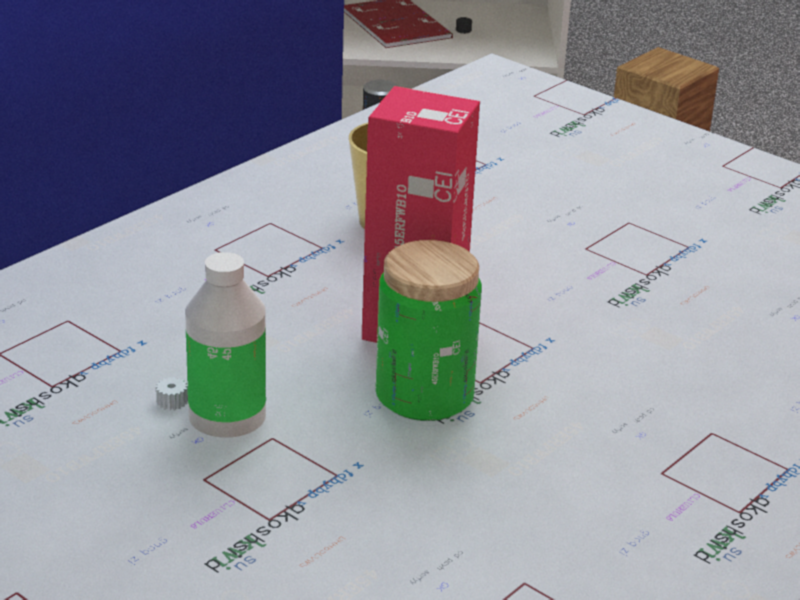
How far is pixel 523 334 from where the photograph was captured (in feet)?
4.84

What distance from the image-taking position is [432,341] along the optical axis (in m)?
1.31

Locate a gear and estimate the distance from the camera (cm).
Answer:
(171, 393), 134.9 cm

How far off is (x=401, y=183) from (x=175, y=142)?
725 mm

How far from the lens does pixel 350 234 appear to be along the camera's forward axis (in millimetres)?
1621

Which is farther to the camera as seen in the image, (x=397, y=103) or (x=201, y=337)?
(x=397, y=103)

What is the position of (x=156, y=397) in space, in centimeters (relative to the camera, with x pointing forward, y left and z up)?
(136.2, 20.1, -8.0)

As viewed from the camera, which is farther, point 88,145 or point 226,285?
point 88,145

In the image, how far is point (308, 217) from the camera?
1648mm

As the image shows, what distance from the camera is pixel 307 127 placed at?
7.265 feet

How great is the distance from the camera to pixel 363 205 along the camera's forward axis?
1.61 m

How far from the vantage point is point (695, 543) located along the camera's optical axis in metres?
1.24

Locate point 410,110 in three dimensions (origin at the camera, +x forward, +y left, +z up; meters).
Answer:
(1.358, -0.009, 0.156)

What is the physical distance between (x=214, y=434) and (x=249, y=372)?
0.06 m

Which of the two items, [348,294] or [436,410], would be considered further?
[348,294]

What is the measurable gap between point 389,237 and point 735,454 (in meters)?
0.34

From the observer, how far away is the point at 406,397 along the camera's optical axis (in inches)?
52.81

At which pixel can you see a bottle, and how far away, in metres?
(226, 351), 1.284 metres

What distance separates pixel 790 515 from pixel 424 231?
37.5 centimetres
